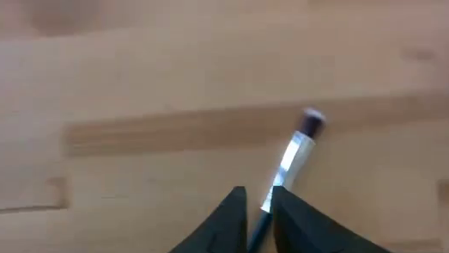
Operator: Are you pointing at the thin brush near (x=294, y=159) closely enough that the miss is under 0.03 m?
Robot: yep
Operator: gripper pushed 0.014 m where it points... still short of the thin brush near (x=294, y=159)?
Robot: yep
